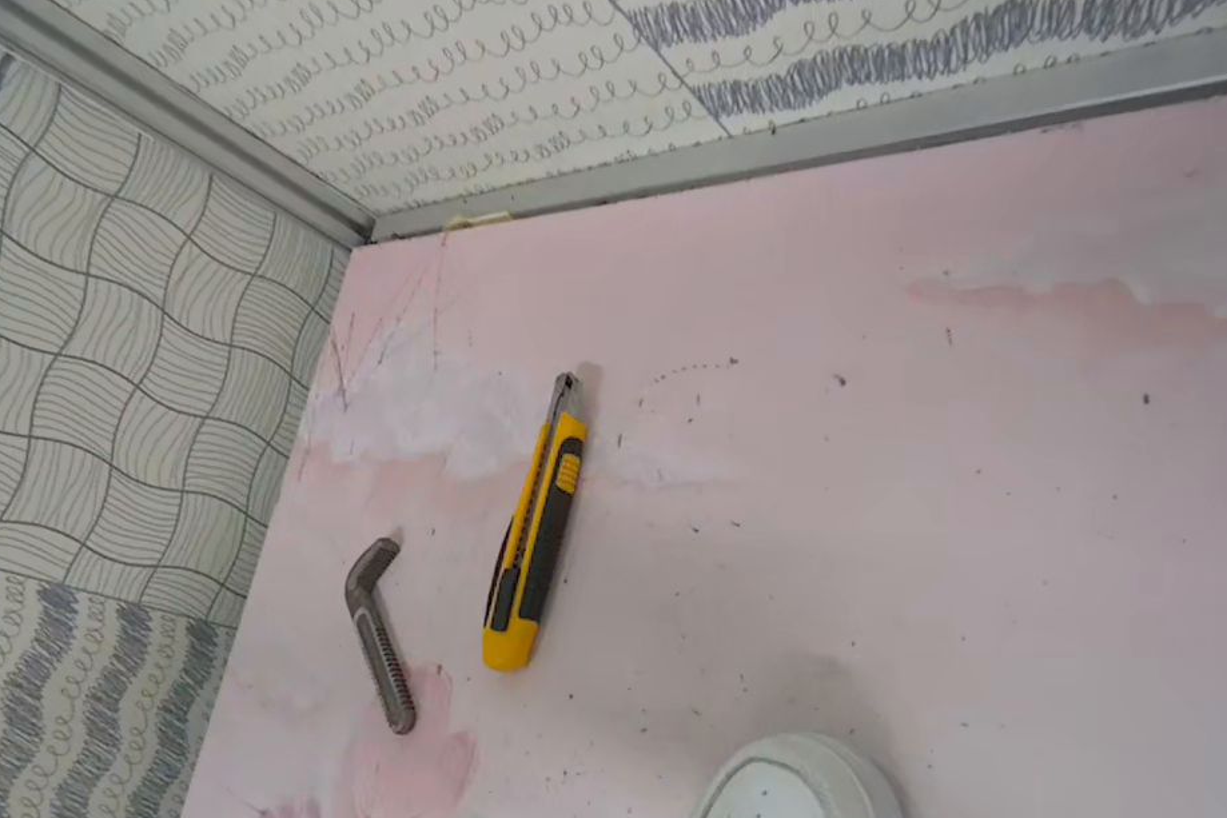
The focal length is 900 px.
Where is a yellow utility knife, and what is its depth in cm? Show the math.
Location: (530, 553)
Edges: (497, 668), (577, 379)
Span in pixels = √((577 - 497)² + (668 - 379)²) = 300 px
Actual span ≈ 15.4 cm
Distance = focal length × actual span / span in pixels = 900 × 15.4 / 300 = 46.2 cm
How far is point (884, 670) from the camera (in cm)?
35.4
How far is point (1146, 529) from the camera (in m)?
0.31
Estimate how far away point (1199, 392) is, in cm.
30.6
